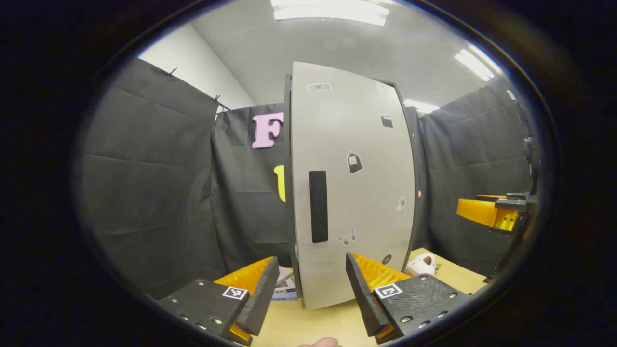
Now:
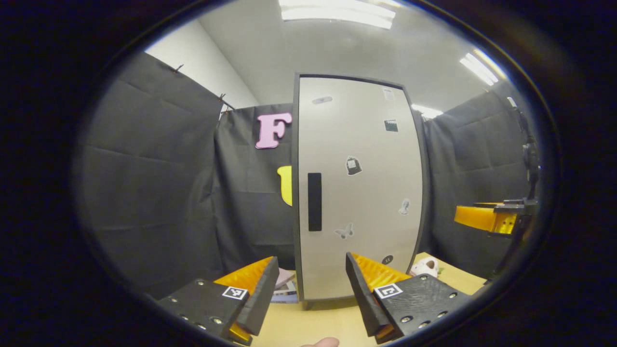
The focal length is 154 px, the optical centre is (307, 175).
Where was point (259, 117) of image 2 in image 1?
[254, 118]
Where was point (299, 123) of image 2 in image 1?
[292, 122]
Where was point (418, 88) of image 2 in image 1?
[413, 84]
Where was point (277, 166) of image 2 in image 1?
[273, 165]
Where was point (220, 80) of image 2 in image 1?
[215, 82]
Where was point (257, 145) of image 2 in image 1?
[253, 145]
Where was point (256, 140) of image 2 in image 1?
[252, 140]
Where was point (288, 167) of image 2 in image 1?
[282, 166]
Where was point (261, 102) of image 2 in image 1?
[257, 102]
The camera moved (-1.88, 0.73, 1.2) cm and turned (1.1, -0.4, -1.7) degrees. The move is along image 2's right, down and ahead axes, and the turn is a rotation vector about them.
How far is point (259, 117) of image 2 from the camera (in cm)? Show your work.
Match in image 1: (254, 118)
Lens distortion: too large to triangulate
Estimated depth ~ 112.8 cm
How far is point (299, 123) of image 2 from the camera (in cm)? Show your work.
Match in image 1: (292, 122)
Lens distortion: too large to triangulate
Estimated depth ~ 40.1 cm
